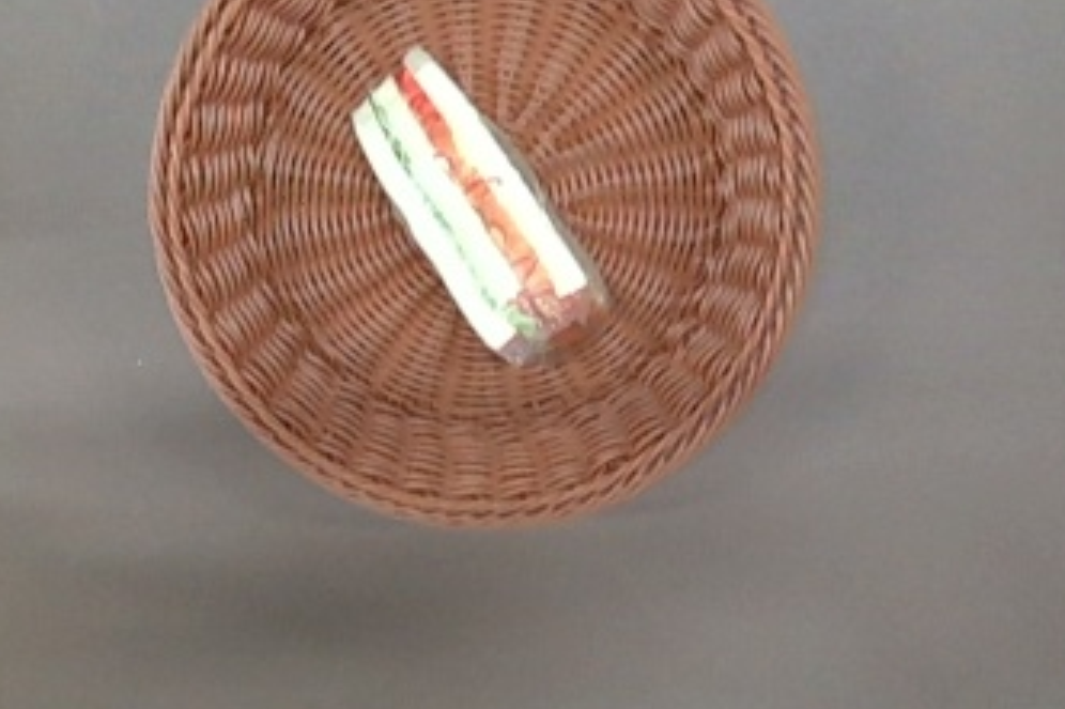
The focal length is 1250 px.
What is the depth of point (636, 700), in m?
0.667
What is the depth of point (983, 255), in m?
0.605
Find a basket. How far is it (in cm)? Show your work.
Position in the image: (595, 17)
Edges: (152, 189), (816, 189)
Size in the image = 816 - 152 = 664 px
Actual size ~ 29.1 cm
Depth = focal length * actual size / size in the image = 1250 * 29.1 / 664 = 54.8 cm
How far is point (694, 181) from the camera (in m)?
0.586
